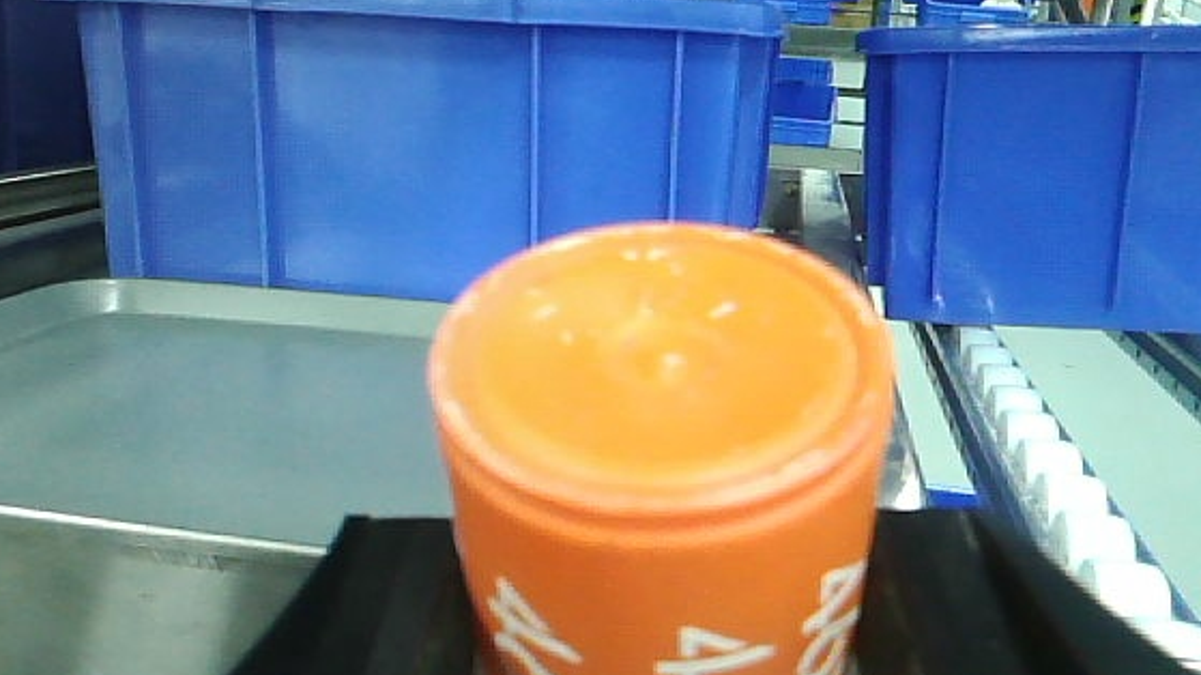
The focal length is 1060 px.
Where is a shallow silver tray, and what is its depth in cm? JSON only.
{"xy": [181, 394], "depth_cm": 42.7}
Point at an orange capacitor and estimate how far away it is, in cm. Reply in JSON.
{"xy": [660, 394], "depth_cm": 9.1}
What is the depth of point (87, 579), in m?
0.282
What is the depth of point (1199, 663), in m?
0.271
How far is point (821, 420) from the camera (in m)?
0.087
